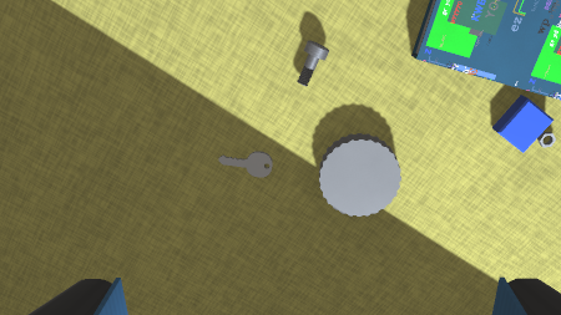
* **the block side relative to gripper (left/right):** Right.
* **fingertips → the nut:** 322 mm.
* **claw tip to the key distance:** 284 mm.
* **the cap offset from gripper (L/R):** Right by 34 mm.
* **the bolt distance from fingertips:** 265 mm.
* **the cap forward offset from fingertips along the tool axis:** 257 mm.
